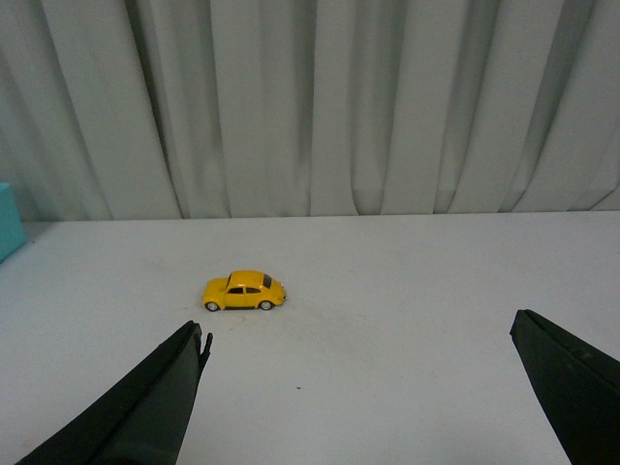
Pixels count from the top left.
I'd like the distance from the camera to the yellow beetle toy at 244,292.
46.2 centimeters.

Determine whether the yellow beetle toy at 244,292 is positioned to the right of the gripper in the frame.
No.

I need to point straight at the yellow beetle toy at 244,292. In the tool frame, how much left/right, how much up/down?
Left 8.8 centimeters and down 21.9 centimeters.

